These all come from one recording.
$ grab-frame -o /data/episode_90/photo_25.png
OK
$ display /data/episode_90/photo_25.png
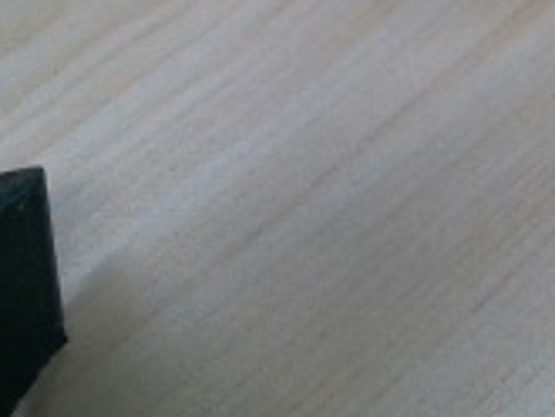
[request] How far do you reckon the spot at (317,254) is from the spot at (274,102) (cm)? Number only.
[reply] 2.5
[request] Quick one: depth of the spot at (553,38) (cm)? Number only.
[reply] 11.2
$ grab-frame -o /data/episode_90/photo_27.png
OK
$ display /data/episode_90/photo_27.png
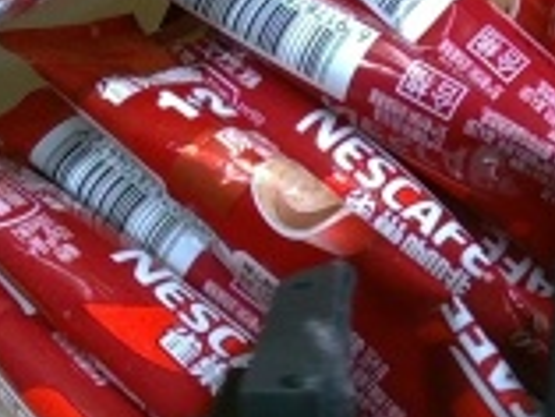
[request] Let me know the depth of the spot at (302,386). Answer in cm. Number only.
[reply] 6.9
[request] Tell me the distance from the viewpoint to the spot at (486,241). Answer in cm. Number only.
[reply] 11.2
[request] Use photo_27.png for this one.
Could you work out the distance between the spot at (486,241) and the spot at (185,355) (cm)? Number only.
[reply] 4.7
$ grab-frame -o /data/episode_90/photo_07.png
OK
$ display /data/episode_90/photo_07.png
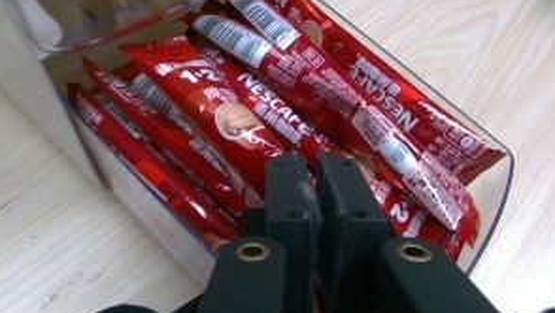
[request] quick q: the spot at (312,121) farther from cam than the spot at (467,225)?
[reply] Yes.
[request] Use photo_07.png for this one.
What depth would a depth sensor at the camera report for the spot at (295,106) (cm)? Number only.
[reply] 17.2
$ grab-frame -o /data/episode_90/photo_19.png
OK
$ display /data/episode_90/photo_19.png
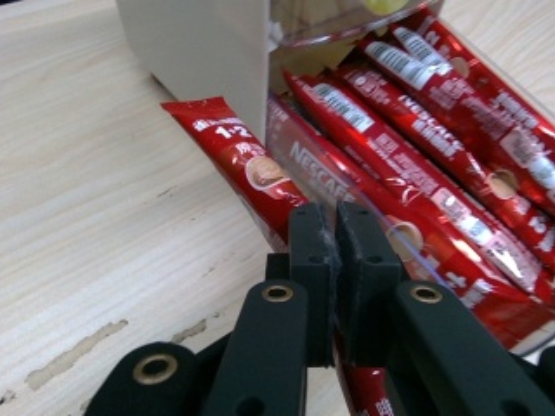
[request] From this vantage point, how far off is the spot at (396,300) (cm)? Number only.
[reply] 7.0
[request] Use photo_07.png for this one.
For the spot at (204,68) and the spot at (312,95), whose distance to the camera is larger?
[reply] spot at (312,95)
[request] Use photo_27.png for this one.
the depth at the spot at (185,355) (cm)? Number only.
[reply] 10.1
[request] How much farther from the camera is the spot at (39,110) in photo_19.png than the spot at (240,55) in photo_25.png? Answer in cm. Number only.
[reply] 14.1
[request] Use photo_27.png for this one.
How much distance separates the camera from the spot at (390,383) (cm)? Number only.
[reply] 10.4
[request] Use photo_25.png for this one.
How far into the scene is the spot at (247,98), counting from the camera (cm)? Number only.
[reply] 11.3
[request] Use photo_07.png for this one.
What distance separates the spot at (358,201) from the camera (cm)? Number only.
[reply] 8.3
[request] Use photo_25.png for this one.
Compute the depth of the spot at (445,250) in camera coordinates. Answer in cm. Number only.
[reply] 10.1
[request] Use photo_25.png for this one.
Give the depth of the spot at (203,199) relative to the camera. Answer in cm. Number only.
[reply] 10.7
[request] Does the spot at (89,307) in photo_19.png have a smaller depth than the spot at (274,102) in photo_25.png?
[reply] No.
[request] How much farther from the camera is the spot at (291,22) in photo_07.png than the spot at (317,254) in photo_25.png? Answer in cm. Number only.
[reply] 8.9
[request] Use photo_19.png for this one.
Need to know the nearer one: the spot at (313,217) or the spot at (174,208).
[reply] spot at (313,217)
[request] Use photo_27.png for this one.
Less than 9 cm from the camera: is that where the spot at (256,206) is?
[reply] No.
